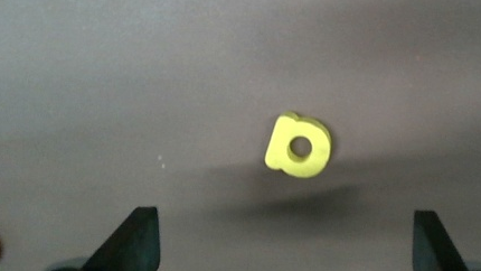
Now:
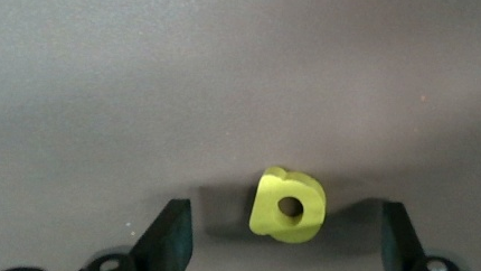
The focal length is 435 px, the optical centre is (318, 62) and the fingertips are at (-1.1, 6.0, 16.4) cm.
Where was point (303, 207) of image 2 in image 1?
[312, 146]
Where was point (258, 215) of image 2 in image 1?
[273, 152]
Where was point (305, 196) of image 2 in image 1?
[314, 137]
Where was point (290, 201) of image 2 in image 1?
[301, 139]
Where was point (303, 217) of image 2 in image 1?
[311, 155]
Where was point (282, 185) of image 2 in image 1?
[295, 126]
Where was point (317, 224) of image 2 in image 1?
[323, 161]
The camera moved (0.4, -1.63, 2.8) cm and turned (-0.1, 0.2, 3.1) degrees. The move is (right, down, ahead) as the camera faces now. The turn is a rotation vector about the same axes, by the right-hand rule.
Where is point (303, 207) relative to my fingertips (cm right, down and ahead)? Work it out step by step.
Same point in image 1: (312, 146)
Lens distortion: small
Corrected for the turn = (312, 146) rotated by (0.1, -0.2, -3.1) degrees = (315, 145)
Parallax in y = 145 - 207 = -62 px
Pixels from centre = 145 - 62 = 83 px
Depth = (focal length * move down - pixels from centre * move ahead) / parallax = (435 * (-1.63) - 83 * 2.8) / (-62) = (-709.05 - 232.4) / (-62) = -941.45 / (-62) = 15.2 cm
Right of the camera = (x - centre x) * depth / focal length = (303 - 318) * 15.2 / 435 = -0.5 cm
Down from the camera = (y - centre y) * depth / focal length = (207 - 62) * 15.2 / 435 = 5.1 cm
From the fingertips = (right, down, depth) - fingertips = (-0.5, 5.1, 15.2) - (-1.1, 6.0, 16.4) = (0.6, -0.9, -1.2) cm
If I closed now, would that point be between the fingertips? yes
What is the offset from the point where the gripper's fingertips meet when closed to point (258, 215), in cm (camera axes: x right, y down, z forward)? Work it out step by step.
Same point in image 1: (273, 152)
Lens distortion: small
Corrected for the turn = (273, 152) rotated by (0.1, -0.2, -3.1) degrees = (276, 154)
Parallax in y = 154 - 215 = -61 px
Pixels from centre = 154 - 62 = 92 px
Depth = (focal length * move down - pixels from centre * move ahead) / parallax = (435 * (-1.63) - 92 * 2.8) / (-61) = (-709.05 - 257.6) / (-61) = -966.65 / (-61) = 15.8 cm
Right of the camera = (x - centre x) * depth / focal length = (258 - 318) * 15.8 / 435 = -2.2 cm
Down from the camera = (y - centre y) * depth / focal length = (215 - 62) * 15.8 / 435 = 5.6 cm
From the fingertips = (right, down, depth) - fingertips = (-2.2, 5.6, 15.8) - (-1.1, 6.0, 16.4) = (-1.1, -0.4, -0.6) cm
If I closed now, would that point be between the fingertips? yes
